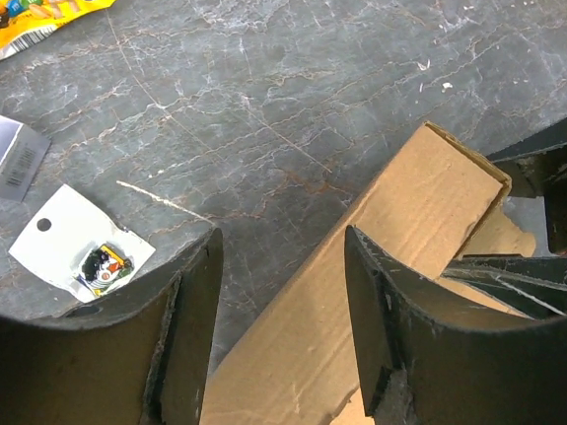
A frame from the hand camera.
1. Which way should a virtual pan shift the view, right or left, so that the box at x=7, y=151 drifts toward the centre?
Left.
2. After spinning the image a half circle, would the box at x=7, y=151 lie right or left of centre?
Right.
